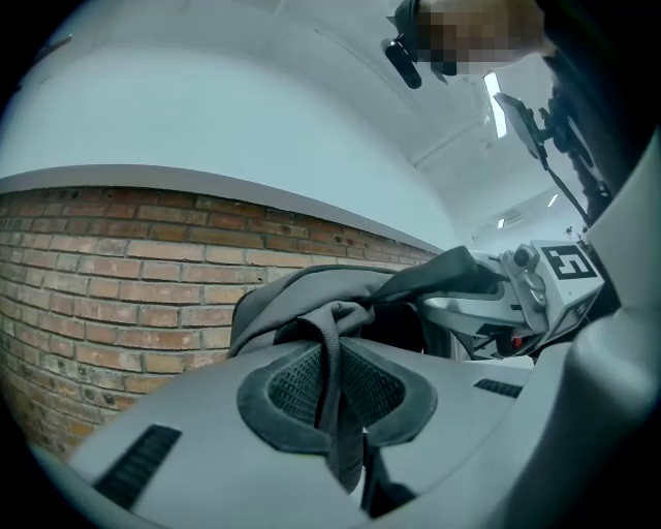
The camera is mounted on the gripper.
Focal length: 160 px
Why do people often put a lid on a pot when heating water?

A lid keeps heat and steam in, so the water boils faster.

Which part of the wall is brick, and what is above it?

The lower part is brick, with a plain pale wall above it.

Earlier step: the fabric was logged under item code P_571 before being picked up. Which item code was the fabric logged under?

P_571

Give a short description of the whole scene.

A wide, fisheye view shows a pale gripper with dark, textured pads and a bunch of dark grey fabric. Behind it is a brick wall with a plain pale surface above. At the upper right is a person whose face is blurred out, near some equipment and a white block with a black square pattern.

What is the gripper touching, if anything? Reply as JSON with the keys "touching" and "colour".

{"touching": "fabric", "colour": "dark grey"}

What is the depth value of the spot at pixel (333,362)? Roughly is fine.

96 mm

